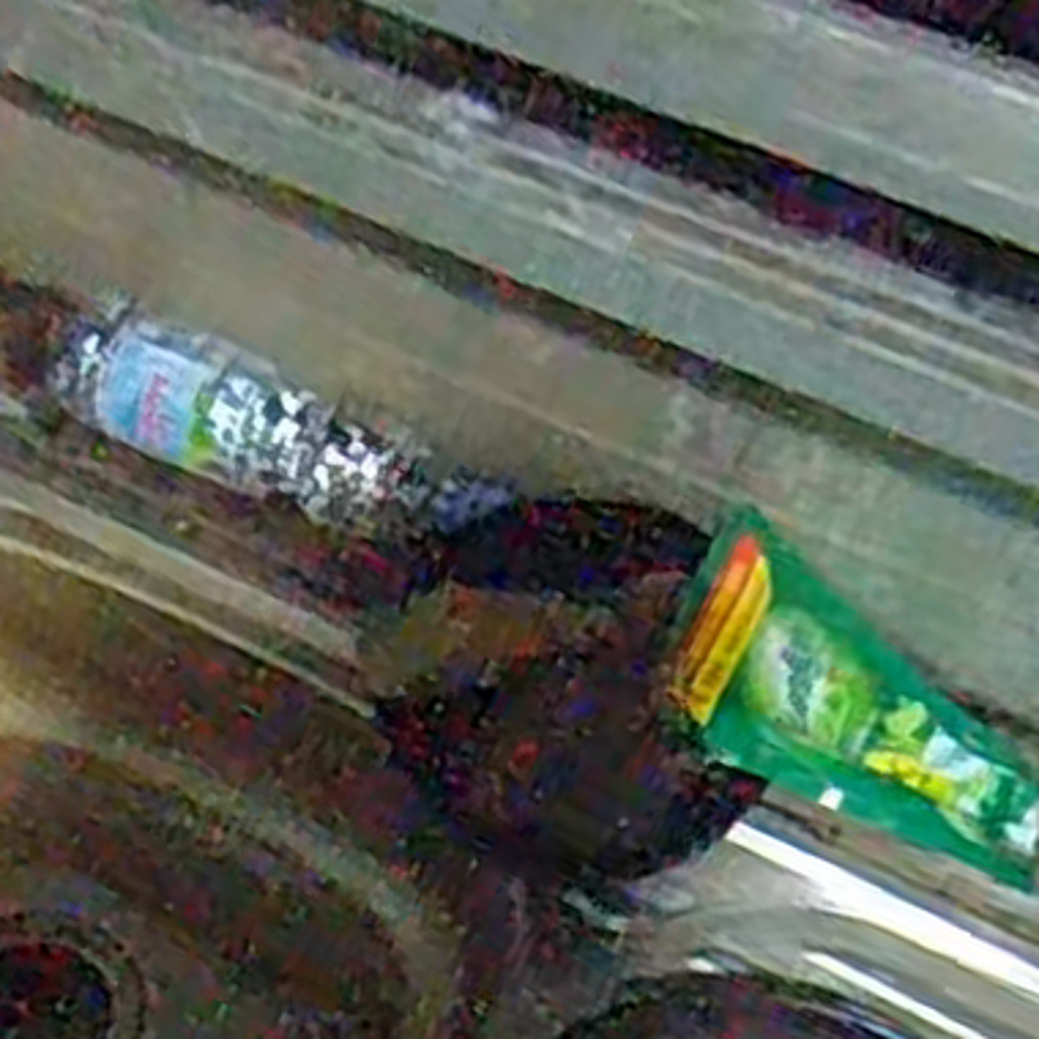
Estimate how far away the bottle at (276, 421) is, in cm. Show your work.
Edge pixels: (69, 330), (483, 514)
True span ≈ 22.1 cm
Span in the image = √((483 − 69)² + (514 − 330)²) = 453 px
Focal length ≈ 1730 px
Depth = focal length × true span ÷ span in the image = 1730 × 22.1 ÷ 453 = 84.4 cm
